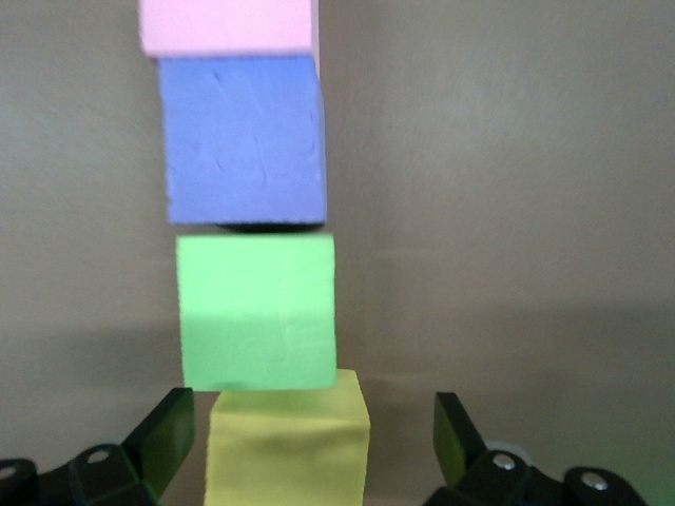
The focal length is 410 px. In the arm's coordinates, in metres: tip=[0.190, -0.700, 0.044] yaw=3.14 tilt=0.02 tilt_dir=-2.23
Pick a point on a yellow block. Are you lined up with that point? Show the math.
Yellow block: pixel (287, 448)
Going straight down, the gripper lands at: (315, 412)
Error right in the picture ~ -0.009 m
Error up in the picture ~ -0.007 m
Picture right, in the arm's axes = (cos(yaw), sin(yaw)) = (cos(3.14), sin(3.14)) = (-1.000, 0.002)
Picture up, in the arm's axes = (-sin(yaw), cos(yaw)) = (-0.002, -1.000)
Move = error right * picture right + error up * picture up = -0.009 * (-1.000, 0.002) + (-0.007) * (-0.002, -1.000) = (0.009, 0.007) m
Target = tip + move = (0.190, -0.700) + (0.009, 0.007) = (0.199, -0.693) m
Length of the move = sqrt(0.009**2 + 0.007**2) = 0.011 m
Lined up (within 0.02 m)? 0.011 < 0.02, so yes
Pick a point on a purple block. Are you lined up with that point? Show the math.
Purple block: pixel (245, 142)
Going straight down, the gripper lands at: (315, 412)
Error right in the picture ~ -0.020 m
Error up in the picture ~ 0.104 m
Picture right, in the arm's axes = (cos(yaw), sin(yaw)) = (cos(3.14), sin(3.14)) = (-1.000, 0.002)
Picture up, in the arm's axes = (-sin(yaw), cos(yaw)) = (-0.002, -1.000)
Move = error right * picture right + error up * picture up = -0.020 * (-1.000, 0.002) + 0.104 * (-0.002, -1.000) = (0.020, -0.104) m
Target = tip + move = (0.190, -0.700) + (0.020, -0.104) = (0.210, -0.804) m
Length of the move = sqrt(0.020**2 + (-0.104)**2) = 0.106 m
Lined up (within 0.02 m)? 0.106 >= 0.02, so no
